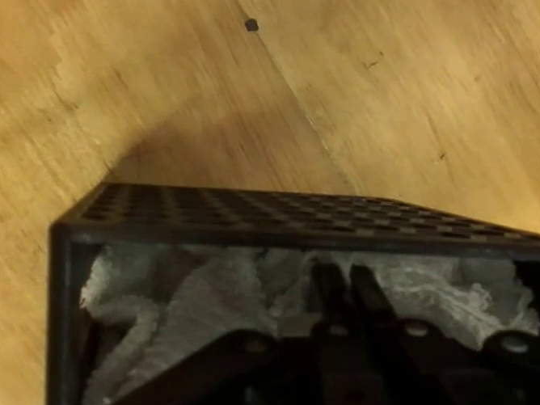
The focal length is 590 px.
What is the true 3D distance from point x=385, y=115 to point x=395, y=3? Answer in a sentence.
The distance is about 50 mm.
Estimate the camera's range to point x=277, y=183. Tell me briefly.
Close to 274 mm.
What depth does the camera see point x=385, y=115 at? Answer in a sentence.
The depth is 280 mm.
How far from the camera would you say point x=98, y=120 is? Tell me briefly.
About 254 mm from the camera.
